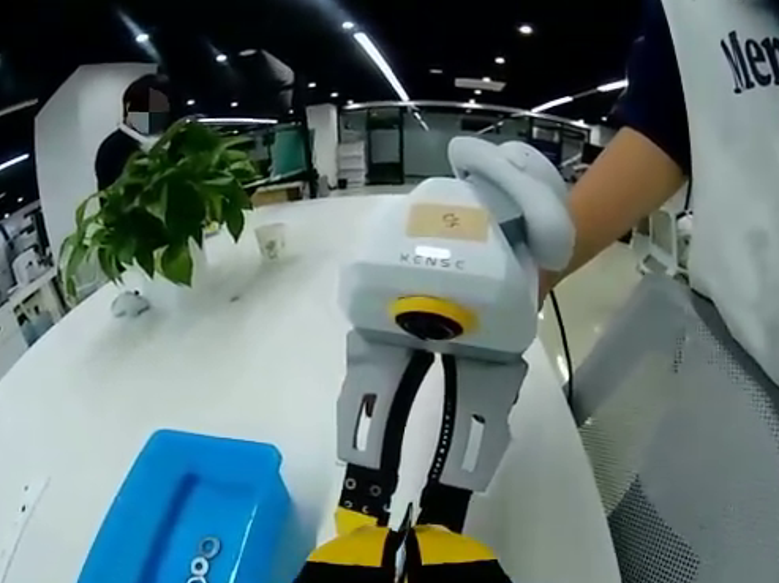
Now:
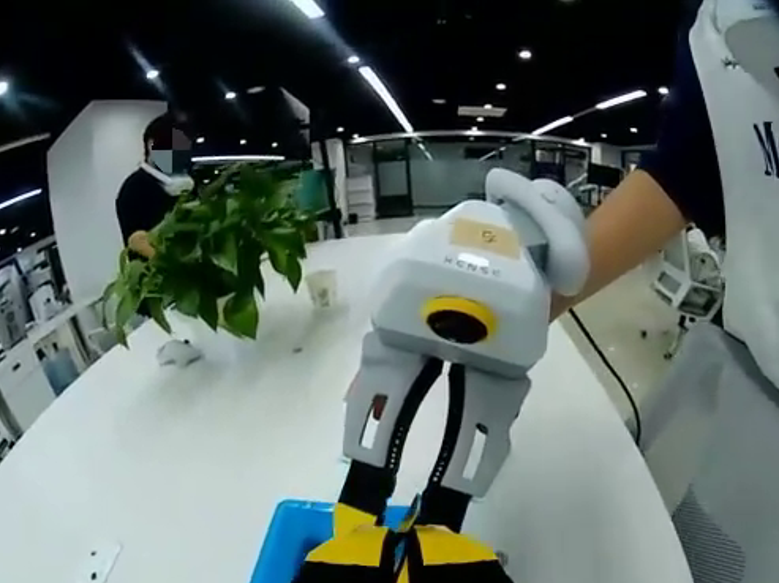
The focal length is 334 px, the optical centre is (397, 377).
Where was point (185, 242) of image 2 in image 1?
[130, 194]
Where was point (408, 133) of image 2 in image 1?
[404, 101]
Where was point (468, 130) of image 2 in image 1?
[465, 102]
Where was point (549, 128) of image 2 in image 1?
[547, 107]
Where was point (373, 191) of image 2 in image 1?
[365, 158]
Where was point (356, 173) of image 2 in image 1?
[349, 139]
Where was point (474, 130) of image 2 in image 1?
[472, 102]
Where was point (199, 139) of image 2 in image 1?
[189, 102]
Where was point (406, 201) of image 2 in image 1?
[398, 169]
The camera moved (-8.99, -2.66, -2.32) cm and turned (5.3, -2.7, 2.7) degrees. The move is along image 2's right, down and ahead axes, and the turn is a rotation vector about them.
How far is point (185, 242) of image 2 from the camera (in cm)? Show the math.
In image 1: (130, 194)
Lens distortion: too large to triangulate
Depth by eye: about 40.0 cm
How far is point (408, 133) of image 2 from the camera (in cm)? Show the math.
In image 1: (404, 101)
Lens distortion: too large to triangulate
Depth by eye: about 480.0 cm
